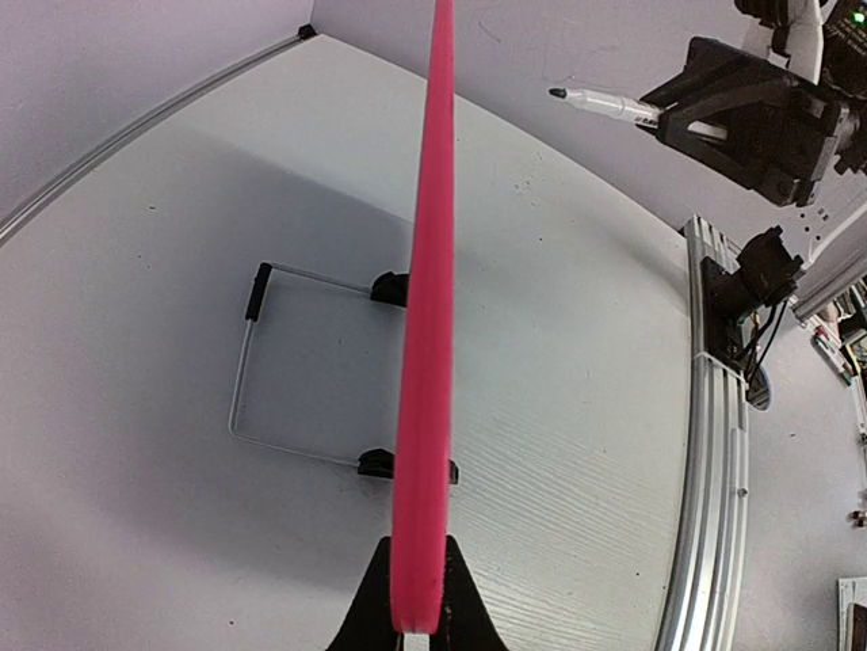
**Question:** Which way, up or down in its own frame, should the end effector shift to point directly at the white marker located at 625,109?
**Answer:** up

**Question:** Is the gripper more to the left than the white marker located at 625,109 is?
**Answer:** yes

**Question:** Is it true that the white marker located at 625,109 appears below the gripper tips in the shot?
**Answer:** no

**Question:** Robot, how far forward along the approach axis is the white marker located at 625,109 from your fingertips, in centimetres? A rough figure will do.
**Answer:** 12 centimetres

